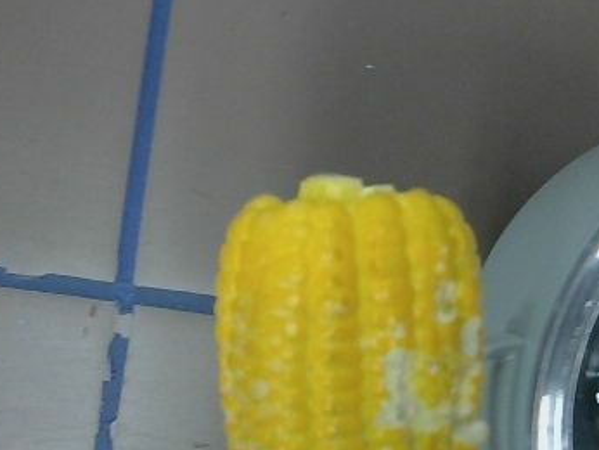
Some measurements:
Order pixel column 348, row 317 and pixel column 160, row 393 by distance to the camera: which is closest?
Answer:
pixel column 348, row 317
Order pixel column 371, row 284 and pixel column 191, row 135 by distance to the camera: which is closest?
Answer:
pixel column 371, row 284
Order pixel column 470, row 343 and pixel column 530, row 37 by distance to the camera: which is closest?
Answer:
pixel column 470, row 343
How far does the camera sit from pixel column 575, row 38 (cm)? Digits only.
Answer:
40.5
